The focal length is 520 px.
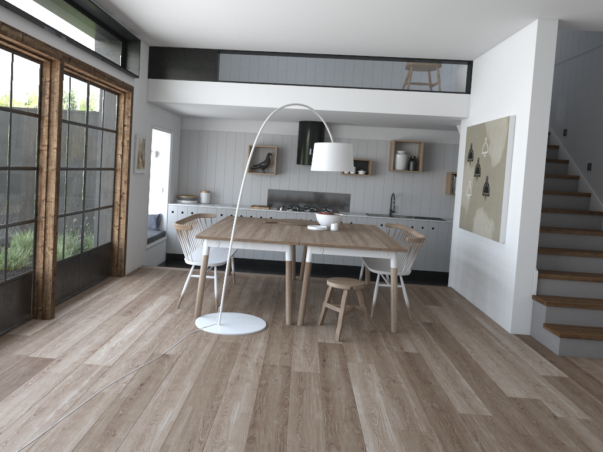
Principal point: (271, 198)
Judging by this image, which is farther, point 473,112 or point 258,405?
point 473,112

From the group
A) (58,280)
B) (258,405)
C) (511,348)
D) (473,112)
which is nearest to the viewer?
(258,405)

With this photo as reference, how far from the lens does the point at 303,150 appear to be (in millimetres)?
8061

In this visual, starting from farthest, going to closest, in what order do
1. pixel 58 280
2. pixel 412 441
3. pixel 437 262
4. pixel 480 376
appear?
pixel 437 262
pixel 58 280
pixel 480 376
pixel 412 441

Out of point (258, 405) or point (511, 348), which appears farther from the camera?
point (511, 348)

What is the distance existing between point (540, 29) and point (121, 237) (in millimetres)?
4845

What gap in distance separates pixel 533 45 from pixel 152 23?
375 cm

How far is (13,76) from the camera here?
3.88m

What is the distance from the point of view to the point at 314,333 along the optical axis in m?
4.43

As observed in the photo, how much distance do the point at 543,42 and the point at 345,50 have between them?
225cm

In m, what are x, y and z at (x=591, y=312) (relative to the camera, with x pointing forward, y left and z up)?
(4.47, -2.75, -0.98)

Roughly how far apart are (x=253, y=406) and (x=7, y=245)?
2284 millimetres

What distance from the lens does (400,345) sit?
4.25 metres

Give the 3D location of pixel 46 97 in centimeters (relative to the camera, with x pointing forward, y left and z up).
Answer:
(429, 186, 83)

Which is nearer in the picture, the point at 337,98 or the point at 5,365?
the point at 5,365

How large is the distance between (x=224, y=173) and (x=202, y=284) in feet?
13.2

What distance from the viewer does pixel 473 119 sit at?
20.4 feet

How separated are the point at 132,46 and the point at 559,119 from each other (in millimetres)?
5364

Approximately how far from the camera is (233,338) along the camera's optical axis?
13.8 ft

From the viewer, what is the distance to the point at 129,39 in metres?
6.01

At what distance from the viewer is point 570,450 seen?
273 centimetres

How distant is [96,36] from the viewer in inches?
208

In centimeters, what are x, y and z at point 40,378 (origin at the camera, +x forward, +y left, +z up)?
(323, 143, -112)
